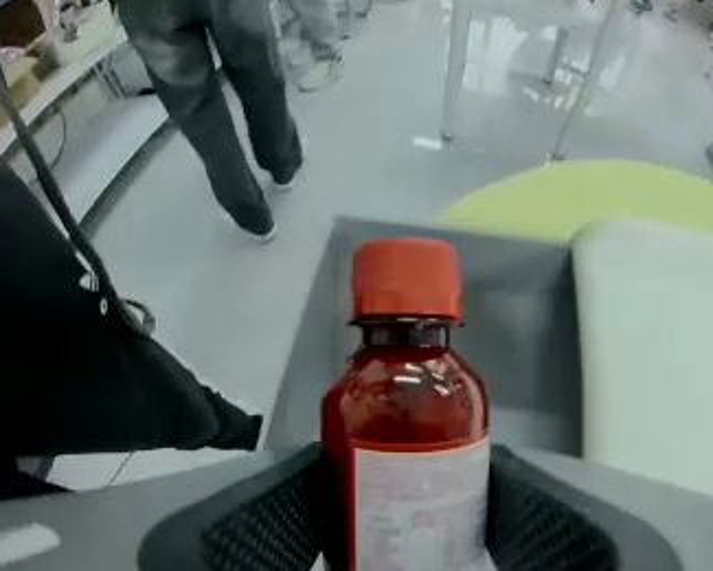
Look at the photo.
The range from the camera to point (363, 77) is 162 cm.
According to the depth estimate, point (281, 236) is 120 cm from the camera.
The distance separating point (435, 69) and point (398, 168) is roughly 82 cm.
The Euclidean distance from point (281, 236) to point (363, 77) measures 106 cm.
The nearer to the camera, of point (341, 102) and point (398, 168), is point (398, 168).
